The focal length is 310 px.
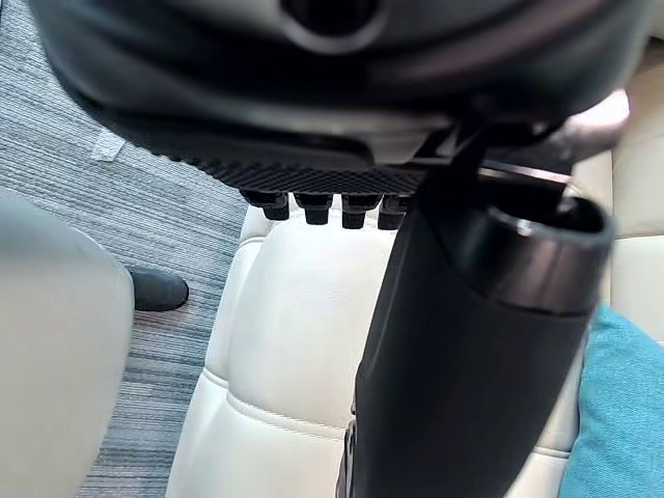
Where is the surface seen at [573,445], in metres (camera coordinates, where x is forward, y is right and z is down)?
(0.385, 0.287, 0.225)

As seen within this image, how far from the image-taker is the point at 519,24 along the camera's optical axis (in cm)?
3.5

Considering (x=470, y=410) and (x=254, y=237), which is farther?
(x=254, y=237)

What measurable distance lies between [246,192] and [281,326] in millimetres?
202

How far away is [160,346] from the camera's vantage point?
525 millimetres

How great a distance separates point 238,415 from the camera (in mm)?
281

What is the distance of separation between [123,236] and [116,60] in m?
0.578

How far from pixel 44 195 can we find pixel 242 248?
328 millimetres

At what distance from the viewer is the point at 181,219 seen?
554 mm

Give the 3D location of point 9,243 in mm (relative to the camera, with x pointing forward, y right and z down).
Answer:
(172, -192, -14)

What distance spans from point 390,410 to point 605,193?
69.7 cm

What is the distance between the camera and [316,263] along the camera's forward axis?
0.928ft

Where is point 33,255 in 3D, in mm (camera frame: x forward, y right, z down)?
(183, -188, -7)

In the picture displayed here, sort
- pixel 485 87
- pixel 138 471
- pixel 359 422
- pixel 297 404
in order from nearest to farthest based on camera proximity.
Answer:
pixel 485 87, pixel 359 422, pixel 297 404, pixel 138 471

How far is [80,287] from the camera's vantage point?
21.3 cm

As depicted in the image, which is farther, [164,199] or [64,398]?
[164,199]

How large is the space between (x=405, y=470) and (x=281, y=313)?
230 millimetres

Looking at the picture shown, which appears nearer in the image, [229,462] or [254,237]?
[229,462]

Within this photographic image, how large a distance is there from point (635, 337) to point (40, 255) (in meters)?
0.608

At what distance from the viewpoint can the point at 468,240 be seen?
48 millimetres

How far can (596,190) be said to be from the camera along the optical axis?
527 mm

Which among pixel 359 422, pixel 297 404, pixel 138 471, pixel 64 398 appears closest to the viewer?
pixel 359 422

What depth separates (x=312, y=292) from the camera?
27.7 centimetres
